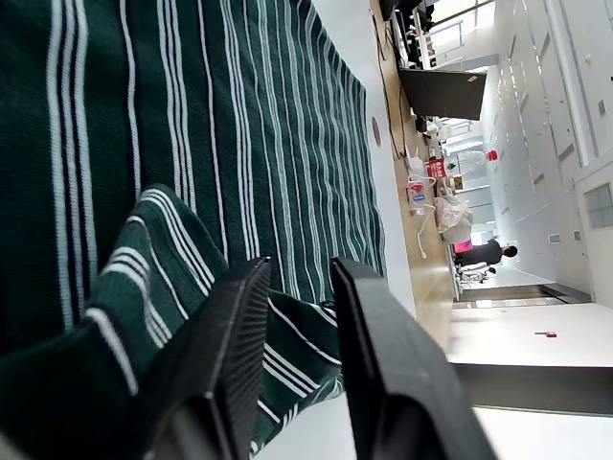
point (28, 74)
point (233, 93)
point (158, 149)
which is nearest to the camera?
point (28, 74)

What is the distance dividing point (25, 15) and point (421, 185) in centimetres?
75.8

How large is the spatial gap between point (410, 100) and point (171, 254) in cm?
112.3

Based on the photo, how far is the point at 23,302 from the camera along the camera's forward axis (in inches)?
3.18

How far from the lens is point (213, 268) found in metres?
0.129

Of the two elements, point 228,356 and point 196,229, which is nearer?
point 228,356

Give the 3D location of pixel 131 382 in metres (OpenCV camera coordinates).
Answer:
(-0.048, 0.037, 0.081)

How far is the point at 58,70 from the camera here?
95 millimetres

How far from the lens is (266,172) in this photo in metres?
0.191

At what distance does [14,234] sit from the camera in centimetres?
8.1

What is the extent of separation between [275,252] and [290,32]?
0.209 meters

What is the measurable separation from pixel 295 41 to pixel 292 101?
6.9 centimetres

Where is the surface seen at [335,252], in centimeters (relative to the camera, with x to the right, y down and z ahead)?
(2.9, 0.4, 26.6)

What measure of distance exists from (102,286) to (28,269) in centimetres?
2.2

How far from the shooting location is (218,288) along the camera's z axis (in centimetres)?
8.0

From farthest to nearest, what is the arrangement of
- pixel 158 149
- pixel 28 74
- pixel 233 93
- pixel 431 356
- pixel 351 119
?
1. pixel 351 119
2. pixel 233 93
3. pixel 158 149
4. pixel 28 74
5. pixel 431 356

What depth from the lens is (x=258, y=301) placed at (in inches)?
3.50

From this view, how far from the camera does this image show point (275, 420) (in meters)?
0.148

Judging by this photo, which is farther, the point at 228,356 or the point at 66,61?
the point at 66,61

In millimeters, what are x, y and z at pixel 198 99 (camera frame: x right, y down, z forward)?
(-53, -75, 147)

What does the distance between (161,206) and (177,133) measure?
0.132 feet

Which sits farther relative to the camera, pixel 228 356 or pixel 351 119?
pixel 351 119

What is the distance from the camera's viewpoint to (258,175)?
0.182 meters
